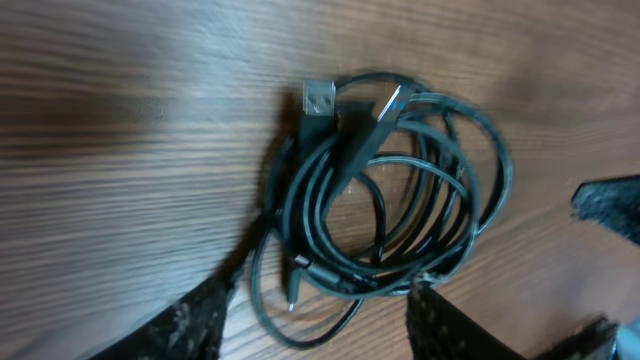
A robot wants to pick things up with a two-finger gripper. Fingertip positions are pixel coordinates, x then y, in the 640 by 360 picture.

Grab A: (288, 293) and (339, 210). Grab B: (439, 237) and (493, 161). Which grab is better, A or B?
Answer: A

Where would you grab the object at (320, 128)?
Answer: [[386, 181], [414, 100]]

